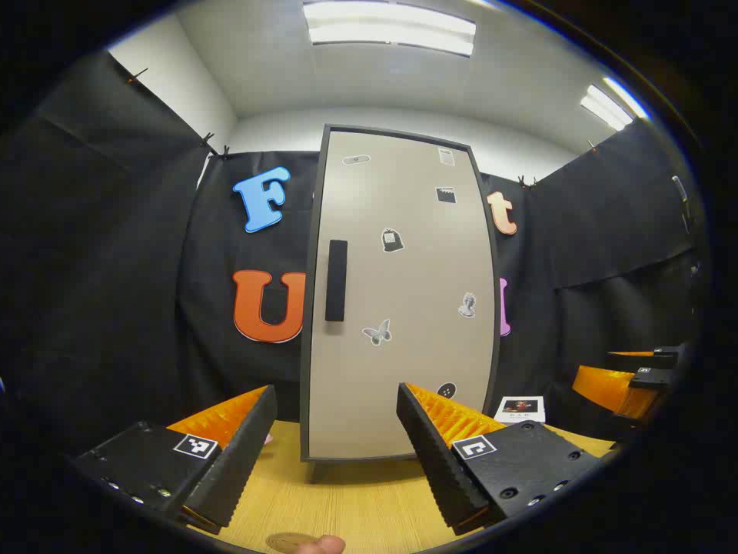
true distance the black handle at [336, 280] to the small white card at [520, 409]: 64.6 centimeters
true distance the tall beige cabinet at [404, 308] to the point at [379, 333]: 6.8 centimeters
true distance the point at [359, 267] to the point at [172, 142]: 103.1 centimeters
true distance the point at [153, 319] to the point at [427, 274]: 92.8 centimeters
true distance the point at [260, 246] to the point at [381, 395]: 78.0 centimeters
